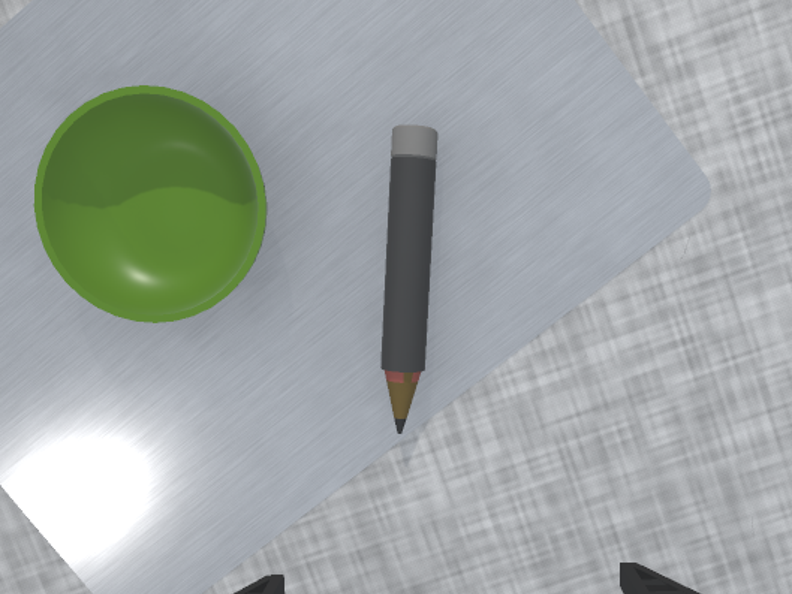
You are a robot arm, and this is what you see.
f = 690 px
Q: Before approaching the marker, how far must I move horizontally and vertically to be lined up (m)? A rough figure will do.
A: 0.02 meters left; 0.07 meters up
Q: How far should the end effector advance along its axis to be level with the bowl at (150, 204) (m)? A rough figure will do.
A: around 0.14 meters
Q: Determine if the bowl is positioned left of the end effector. True or false?
A: true
Q: In end-effector terms, how much left/right and up/down until the tool tip points at the surface at (551, 403) (m)? A rough figure will do.
A: 0.04 meters right; 0.01 meters up
Q: Where do I need to move, side to side and up and down, to be pointing at the surface at (195, 63) (m)? A rough figure will do.
A: 0.10 meters left; 0.15 meters up
